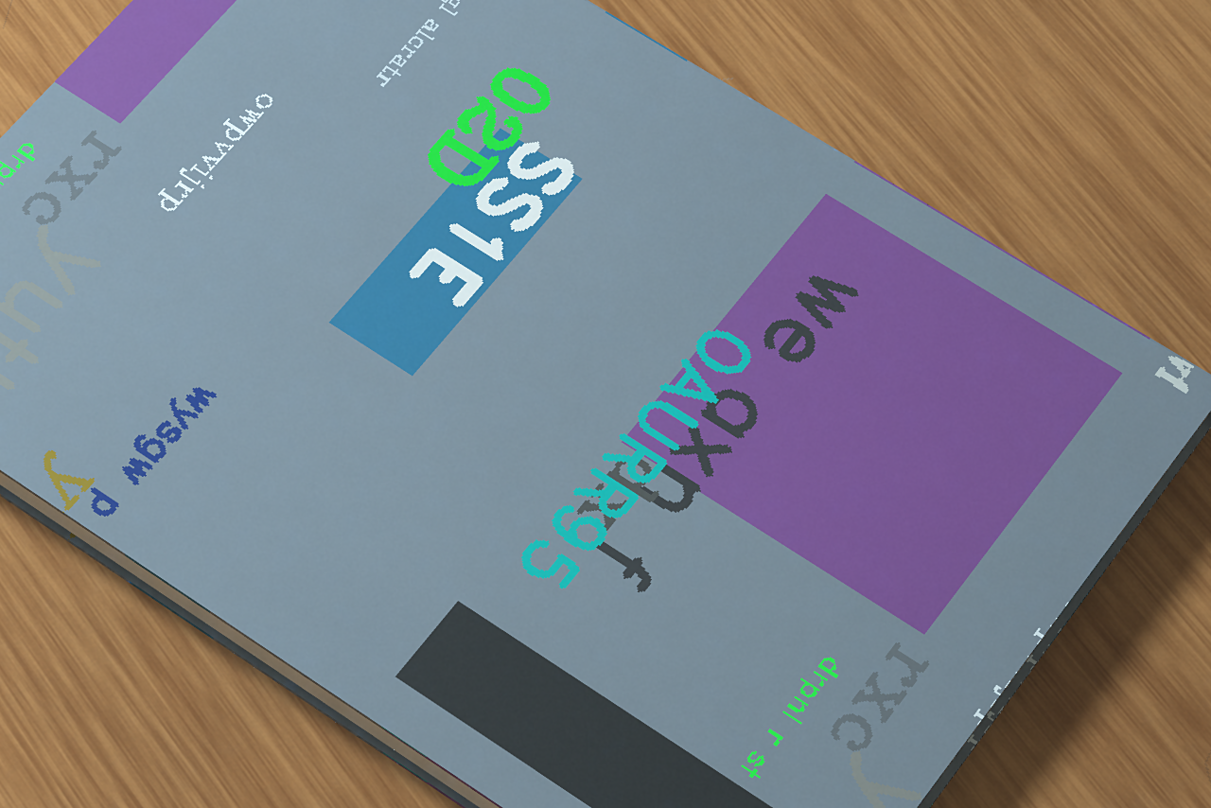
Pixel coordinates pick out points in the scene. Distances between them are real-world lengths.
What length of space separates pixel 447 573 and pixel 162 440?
0.197 feet

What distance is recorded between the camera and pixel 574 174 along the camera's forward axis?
2.557 ft

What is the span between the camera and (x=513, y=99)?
2.585 feet

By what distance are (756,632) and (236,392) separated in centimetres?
10.9

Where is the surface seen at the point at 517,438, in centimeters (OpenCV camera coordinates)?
(-1.7, 0.6, 75.0)

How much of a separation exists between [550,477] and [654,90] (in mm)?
89

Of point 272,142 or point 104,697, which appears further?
point 272,142

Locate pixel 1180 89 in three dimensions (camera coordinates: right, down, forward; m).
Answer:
(0.116, -0.063, 0.808)

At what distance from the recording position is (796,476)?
2.452 ft

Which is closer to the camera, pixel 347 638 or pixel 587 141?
pixel 347 638

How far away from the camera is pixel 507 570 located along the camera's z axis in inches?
28.98

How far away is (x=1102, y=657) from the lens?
74.4cm

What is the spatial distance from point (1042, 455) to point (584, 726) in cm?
10.3

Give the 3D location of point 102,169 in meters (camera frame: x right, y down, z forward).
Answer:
(-0.097, -0.045, 0.777)

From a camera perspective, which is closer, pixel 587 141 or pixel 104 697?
pixel 104 697

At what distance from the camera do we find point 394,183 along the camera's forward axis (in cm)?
77.7

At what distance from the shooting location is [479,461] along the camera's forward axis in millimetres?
747

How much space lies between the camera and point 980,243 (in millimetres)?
774

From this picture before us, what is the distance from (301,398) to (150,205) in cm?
5.2

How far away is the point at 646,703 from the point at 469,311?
0.088 m

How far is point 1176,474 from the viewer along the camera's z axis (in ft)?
2.505
